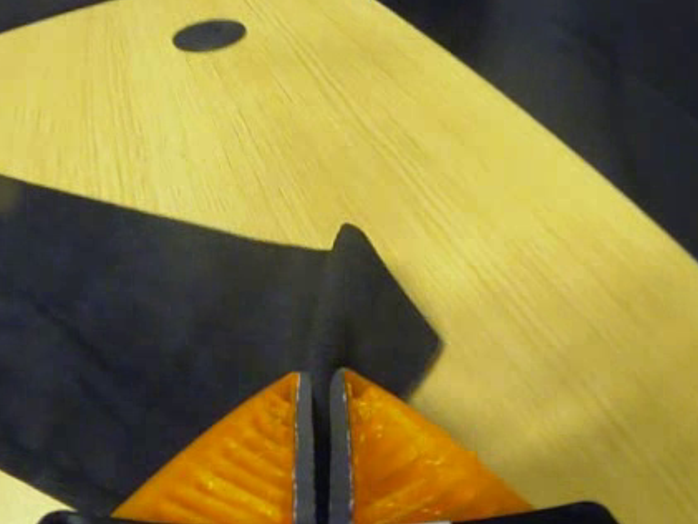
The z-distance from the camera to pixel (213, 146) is 0.27 meters.
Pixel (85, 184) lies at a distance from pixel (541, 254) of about 0.22 meters.
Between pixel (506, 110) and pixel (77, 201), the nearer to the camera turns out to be pixel (77, 201).
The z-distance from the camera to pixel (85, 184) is 0.25 meters.
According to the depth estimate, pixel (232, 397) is 0.17 meters from the camera.
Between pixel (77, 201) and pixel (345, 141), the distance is 0.14 meters.
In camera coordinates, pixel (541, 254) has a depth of 0.22 meters.
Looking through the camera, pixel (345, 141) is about 0.27 meters away.
